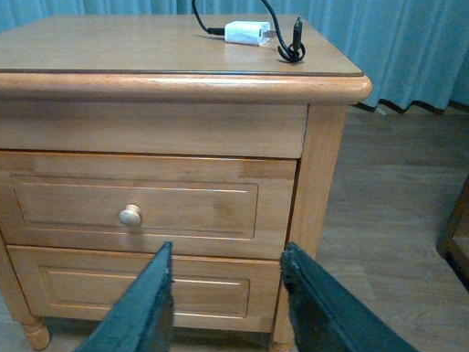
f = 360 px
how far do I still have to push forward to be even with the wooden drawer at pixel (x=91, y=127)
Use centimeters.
27.9
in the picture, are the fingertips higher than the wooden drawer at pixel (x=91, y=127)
no
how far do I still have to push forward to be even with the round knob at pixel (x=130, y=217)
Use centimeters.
25.8
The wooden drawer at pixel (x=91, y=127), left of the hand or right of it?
left
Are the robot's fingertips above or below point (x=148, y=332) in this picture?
above
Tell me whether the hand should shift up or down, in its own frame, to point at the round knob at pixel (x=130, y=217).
down
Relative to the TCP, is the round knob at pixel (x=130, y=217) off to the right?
no
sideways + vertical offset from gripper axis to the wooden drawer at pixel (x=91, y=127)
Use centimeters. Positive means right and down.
-11.5, 8.5
